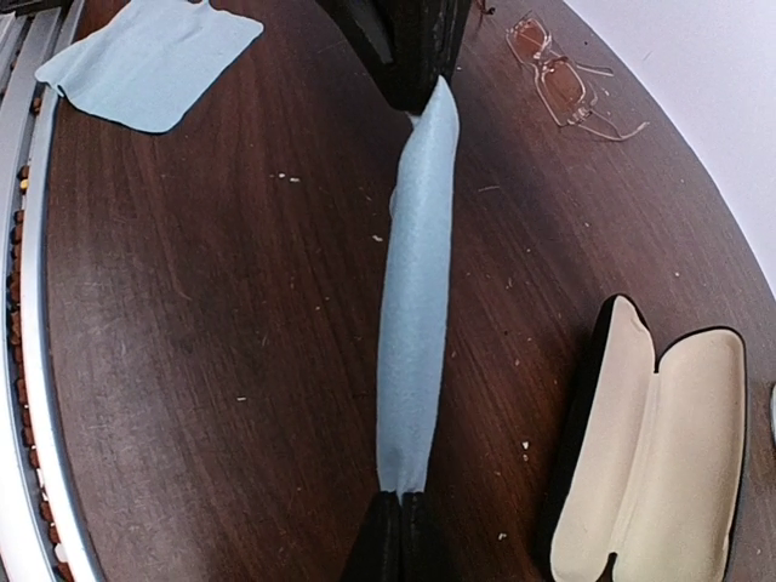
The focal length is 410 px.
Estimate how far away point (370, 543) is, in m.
0.068
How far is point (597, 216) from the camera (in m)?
0.278
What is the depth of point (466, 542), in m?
0.148
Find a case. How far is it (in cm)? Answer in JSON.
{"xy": [645, 485], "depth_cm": 16.9}
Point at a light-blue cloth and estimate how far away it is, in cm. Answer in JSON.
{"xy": [414, 318], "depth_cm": 9.7}
